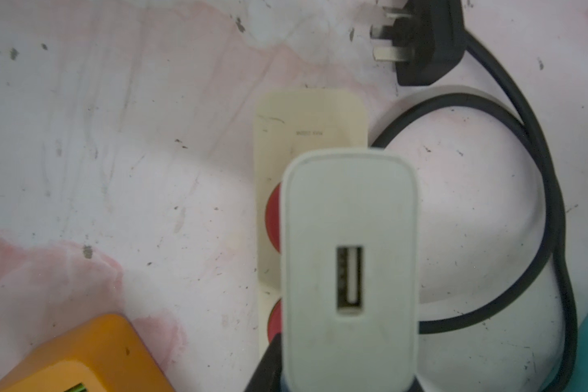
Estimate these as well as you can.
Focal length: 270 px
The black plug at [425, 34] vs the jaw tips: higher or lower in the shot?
In the shot, the black plug at [425, 34] appears higher than the jaw tips.

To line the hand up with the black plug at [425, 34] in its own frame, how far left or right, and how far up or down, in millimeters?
You'd move 41 mm right and 92 mm up.

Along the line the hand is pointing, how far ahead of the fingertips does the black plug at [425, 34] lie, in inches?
2.9 in more.

